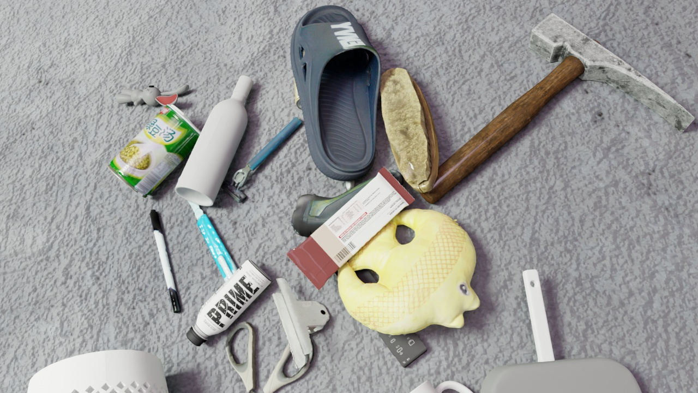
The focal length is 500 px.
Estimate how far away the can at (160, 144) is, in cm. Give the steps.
Opposite edges: (124, 182), (188, 118)
Physical span parallel to the image plane ≈ 12.5 cm
Span in the image = √((188 − 124)² + (182 − 118)²) = 91 px
Distance from the camera = focal length × physical span / span in the image = 500 × 12.5 / 91 = 68.7 cm
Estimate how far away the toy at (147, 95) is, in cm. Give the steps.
Opposite edges: (116, 95), (184, 94)
Physical span parallel to the image plane ≈ 10.2 cm
Span in the image = √((184 − 116)² + (95 − 94)²) = 68 px
Distance from the camera = focal length × physical span / span in the image = 500 × 10.2 / 68 = 75.0 cm
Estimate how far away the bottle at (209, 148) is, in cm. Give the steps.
Opposite edges: (247, 76), (191, 201)
Physical span parallel to the image plane ≈ 18.9 cm
Span in the image = √((247 − 191)² + (201 − 76)²) = 137 px
Distance from the camera = focal length × physical span / span in the image = 500 × 18.9 / 137 = 69.0 cm
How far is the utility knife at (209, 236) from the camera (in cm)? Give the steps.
Opposite edges: (189, 200), (229, 279)
Physical span parallel to the image plane ≈ 11.7 cm
Span in the image = √((229 − 189)² + (279 − 200)²) = 89 px
Distance from the camera = focal length × physical span / span in the image = 500 × 11.7 / 89 = 65.7 cm
